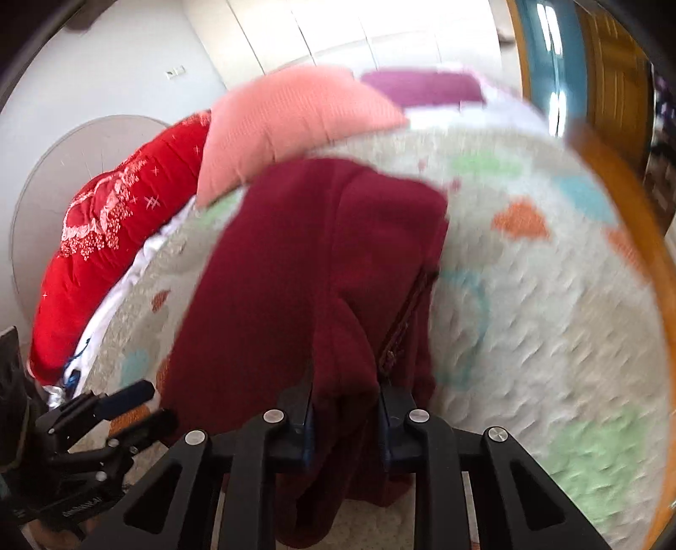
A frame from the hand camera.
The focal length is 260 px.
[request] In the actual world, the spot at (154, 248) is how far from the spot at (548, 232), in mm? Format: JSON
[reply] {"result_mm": 652}
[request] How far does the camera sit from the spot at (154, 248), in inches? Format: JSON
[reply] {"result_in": 18.0}
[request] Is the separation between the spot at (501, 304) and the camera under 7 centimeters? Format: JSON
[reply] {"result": false}
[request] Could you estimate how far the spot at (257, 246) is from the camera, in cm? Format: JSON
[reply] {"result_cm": 16.6}
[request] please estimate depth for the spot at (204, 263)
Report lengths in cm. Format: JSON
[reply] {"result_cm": 32.8}
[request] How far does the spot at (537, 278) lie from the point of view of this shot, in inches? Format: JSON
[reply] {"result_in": 6.1}
